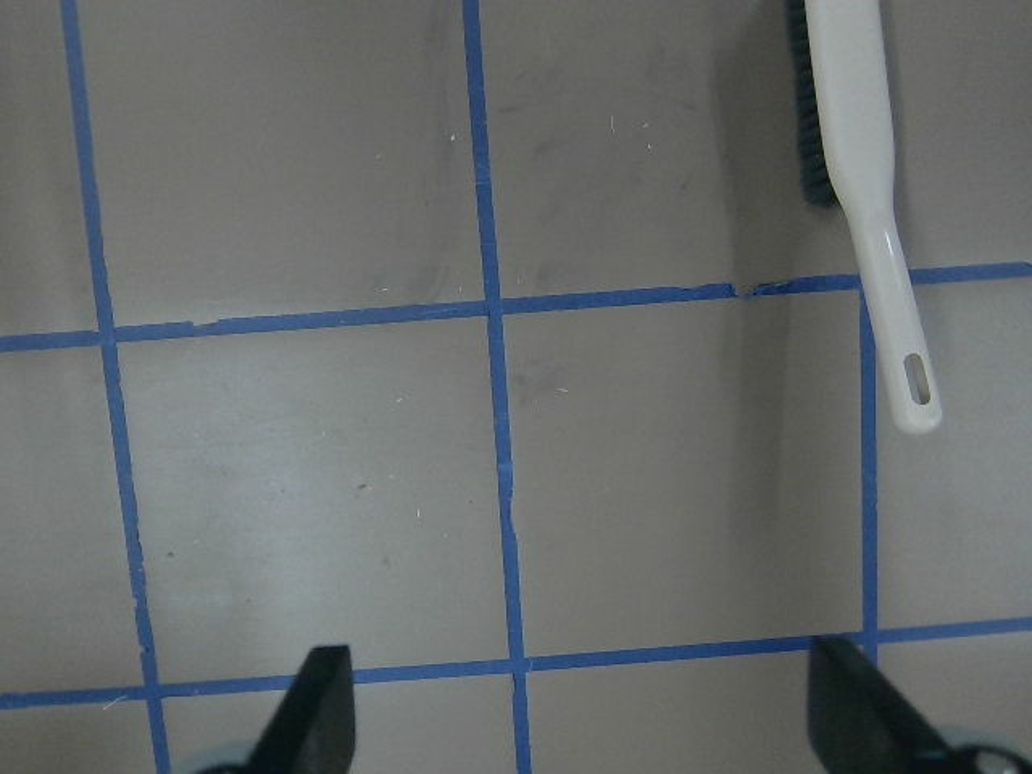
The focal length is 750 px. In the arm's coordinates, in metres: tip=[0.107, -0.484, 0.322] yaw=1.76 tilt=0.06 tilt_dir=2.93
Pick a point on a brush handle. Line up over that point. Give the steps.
Brush handle: pixel (847, 49)
Where the gripper would land: (531, 455)
Gap right in the picture ~ 0.177 m
Gap up in the picture ~ 0.228 m
Picture right, in the arm's axes = (cos(yaw), sin(yaw)) = (cos(1.76), sin(1.76)) = (-0.188, 0.982)
Picture up, in the arm's axes = (-sin(yaw), cos(yaw)) = (-0.982, -0.188)
Move = gap right * picture right + gap up * picture up = 0.177 * (-0.188, 0.982) + 0.228 * (-0.982, -0.188) = (-0.257, 0.131) m
New position = tip + move = (0.107, -0.484) + (-0.257, 0.131) = (-0.150, -0.353) m
Distance to move = sqrt((-0.257)**2 + 0.131**2) = 0.288 m
Lined up before the move (within 0.02 m)? 0.288 >= 0.02, so no
